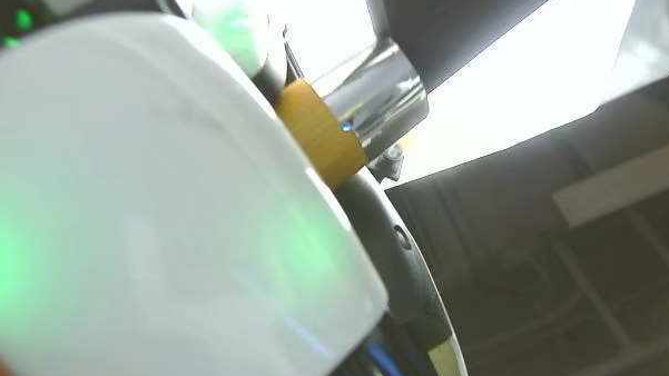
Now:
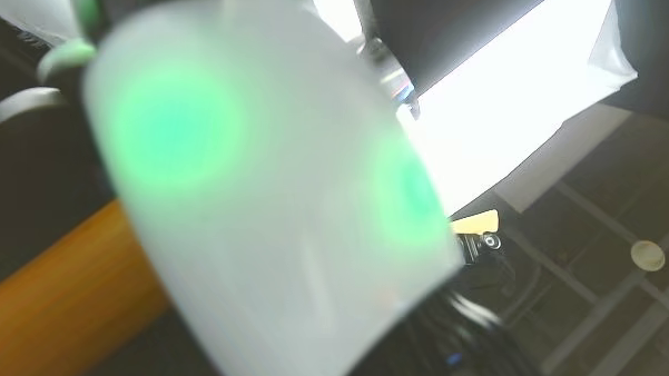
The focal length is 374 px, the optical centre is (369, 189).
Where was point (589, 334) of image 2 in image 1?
[609, 375]
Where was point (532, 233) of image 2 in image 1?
[581, 251]
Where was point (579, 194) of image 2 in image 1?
[649, 226]
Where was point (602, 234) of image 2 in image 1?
[663, 276]
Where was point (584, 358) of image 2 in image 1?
out of view
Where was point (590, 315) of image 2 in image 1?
[617, 356]
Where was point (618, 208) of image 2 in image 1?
out of view
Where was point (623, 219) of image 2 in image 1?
out of view
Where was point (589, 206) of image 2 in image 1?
[657, 242]
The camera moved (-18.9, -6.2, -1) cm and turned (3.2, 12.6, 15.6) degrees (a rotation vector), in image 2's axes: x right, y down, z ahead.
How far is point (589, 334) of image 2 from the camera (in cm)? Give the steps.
Same point in image 1: (609, 375)
Lens distortion: too large to triangulate
Depth by eye ≈ 179.0 cm
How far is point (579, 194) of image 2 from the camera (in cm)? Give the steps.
Same point in image 1: (649, 226)
Lens distortion: too large to triangulate
Depth by eye ≈ 198.3 cm
